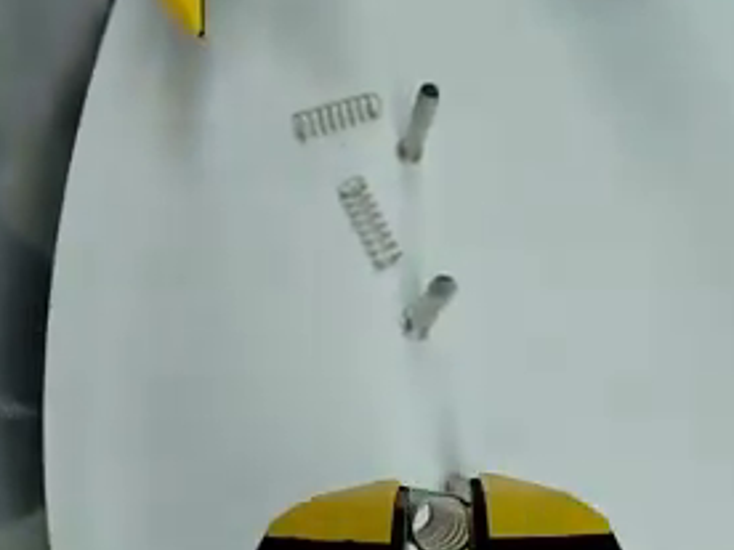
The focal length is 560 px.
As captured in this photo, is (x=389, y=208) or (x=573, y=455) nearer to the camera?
(x=573, y=455)

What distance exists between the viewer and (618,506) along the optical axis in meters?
0.265

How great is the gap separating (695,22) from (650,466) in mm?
419

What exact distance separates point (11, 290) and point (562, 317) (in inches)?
12.39

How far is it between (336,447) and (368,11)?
0.291 m

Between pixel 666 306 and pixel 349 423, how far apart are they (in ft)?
0.674

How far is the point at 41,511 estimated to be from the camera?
0.258 metres

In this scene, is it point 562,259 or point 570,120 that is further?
point 570,120

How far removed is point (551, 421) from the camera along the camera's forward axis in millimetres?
279

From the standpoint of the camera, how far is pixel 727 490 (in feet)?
0.897

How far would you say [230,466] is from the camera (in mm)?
252

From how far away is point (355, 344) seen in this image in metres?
0.282

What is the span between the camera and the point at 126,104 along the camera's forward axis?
1.038 feet

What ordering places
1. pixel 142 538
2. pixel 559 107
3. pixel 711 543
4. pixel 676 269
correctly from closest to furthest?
pixel 142 538
pixel 711 543
pixel 676 269
pixel 559 107

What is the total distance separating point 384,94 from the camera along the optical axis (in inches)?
13.53

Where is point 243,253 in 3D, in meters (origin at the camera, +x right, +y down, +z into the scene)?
(-0.065, -0.011, 0.292)

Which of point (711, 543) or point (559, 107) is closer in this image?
point (711, 543)

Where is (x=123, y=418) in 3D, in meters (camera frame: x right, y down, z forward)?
(-0.120, 0.071, 0.252)

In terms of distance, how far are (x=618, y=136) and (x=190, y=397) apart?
322 millimetres

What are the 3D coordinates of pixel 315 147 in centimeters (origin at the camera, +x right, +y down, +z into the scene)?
(-3.1, -7.4, 32.2)

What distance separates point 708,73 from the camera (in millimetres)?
410

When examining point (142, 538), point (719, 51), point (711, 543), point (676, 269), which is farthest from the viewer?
point (719, 51)

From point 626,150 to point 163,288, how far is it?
12.25 inches
